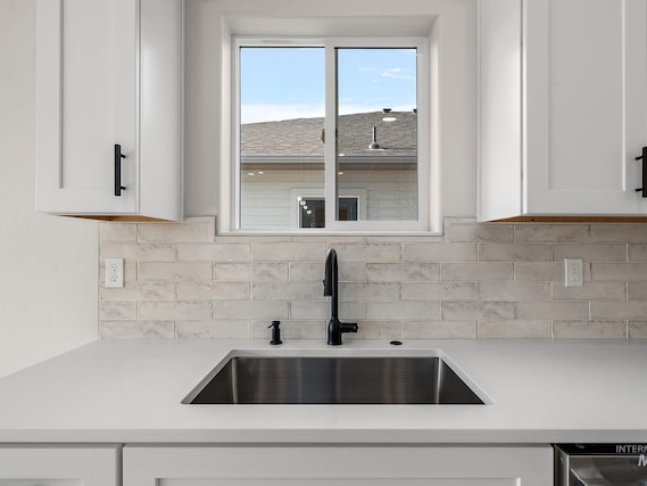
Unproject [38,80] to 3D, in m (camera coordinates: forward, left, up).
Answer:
(1.34, 0.88, 0.50)

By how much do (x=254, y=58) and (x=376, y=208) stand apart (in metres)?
0.89

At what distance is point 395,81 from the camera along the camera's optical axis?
6.37 feet

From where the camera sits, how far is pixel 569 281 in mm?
1675

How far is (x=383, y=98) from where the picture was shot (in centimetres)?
194

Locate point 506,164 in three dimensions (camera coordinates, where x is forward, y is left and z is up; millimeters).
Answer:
(1409, -611, 262)

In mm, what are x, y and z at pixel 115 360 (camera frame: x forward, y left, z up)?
(1437, 690, -389)

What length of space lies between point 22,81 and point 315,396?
5.60ft

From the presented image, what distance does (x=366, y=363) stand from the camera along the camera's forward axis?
1560mm

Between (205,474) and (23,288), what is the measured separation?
130 cm

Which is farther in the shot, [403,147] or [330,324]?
[403,147]

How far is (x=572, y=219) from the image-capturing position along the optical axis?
154 centimetres

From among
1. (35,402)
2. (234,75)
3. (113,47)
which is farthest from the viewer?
(234,75)

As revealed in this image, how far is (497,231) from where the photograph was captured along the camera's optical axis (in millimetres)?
1694

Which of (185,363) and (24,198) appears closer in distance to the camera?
(185,363)

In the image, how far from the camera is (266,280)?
1.73m

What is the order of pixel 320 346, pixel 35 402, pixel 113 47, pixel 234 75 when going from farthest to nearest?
1. pixel 234 75
2. pixel 320 346
3. pixel 113 47
4. pixel 35 402

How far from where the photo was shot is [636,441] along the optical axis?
891 mm

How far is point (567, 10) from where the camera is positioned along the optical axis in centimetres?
127

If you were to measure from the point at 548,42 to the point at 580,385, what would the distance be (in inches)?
39.4

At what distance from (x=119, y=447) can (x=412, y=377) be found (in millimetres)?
991

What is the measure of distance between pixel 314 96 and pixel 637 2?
1206 mm

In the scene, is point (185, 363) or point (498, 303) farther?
point (498, 303)
